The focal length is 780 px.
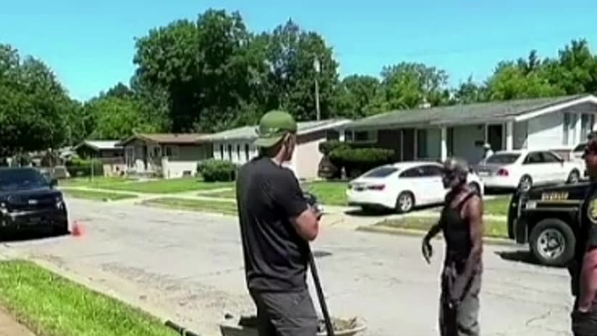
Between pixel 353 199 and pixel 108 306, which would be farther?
pixel 353 199

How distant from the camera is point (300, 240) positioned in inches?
155

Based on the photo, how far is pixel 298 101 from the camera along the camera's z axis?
69.2 meters

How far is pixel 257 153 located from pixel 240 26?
7192cm

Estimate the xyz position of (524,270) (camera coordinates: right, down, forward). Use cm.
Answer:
(290, 132, 997)

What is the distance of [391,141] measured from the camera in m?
32.8

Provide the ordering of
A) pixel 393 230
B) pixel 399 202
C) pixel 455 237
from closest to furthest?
pixel 455 237 → pixel 393 230 → pixel 399 202

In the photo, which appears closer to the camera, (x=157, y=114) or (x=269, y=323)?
(x=269, y=323)

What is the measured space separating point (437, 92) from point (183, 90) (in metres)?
24.2

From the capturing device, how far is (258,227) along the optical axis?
397cm

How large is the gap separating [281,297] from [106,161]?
60070mm

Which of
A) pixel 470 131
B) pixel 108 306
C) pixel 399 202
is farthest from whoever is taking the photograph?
pixel 470 131

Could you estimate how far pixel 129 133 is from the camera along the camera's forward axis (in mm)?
75249

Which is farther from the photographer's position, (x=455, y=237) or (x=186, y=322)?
(x=186, y=322)

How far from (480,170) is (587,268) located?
63.4 ft

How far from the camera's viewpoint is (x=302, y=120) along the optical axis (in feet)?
213

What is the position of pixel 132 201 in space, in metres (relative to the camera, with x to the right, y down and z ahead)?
(-5.62, 1.13, 27.14)

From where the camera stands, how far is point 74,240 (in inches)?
602

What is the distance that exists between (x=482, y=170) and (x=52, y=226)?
1220 centimetres

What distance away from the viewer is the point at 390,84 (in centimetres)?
7077

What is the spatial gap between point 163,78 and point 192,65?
319 centimetres

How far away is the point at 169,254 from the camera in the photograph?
42.3ft

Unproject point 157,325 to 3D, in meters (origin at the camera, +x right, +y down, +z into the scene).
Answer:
(-1.25, 1.40, 7.15)
